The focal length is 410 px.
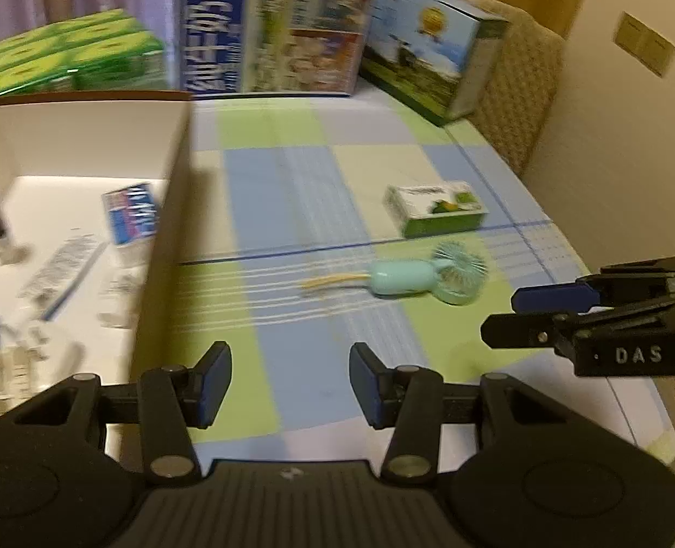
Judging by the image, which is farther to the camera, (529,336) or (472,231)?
(472,231)

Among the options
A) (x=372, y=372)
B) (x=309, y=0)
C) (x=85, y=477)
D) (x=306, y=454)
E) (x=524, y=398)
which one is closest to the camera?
(x=85, y=477)

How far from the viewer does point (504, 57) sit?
76.3cm

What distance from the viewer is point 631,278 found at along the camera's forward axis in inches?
7.56

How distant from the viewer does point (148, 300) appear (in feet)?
0.734

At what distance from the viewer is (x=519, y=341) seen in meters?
0.190

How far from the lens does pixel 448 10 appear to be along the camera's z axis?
1.604ft

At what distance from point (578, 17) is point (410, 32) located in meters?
0.643

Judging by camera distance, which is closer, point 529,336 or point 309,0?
point 529,336

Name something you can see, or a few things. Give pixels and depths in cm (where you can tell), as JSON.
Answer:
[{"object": "small green carton", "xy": [437, 210], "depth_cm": 44.6}, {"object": "open storage box", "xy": [171, 190]}]

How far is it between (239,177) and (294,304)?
0.181 meters

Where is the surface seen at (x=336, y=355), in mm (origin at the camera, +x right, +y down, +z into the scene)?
(0, 70, 343)

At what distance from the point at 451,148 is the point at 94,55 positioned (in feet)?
1.768

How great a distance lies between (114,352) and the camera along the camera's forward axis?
0.290 metres

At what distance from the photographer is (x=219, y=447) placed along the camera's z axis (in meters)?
0.270

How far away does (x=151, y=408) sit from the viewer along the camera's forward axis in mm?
79

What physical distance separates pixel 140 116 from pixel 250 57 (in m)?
0.230

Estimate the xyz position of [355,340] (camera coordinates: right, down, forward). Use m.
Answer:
(0.016, 0.059, 0.356)
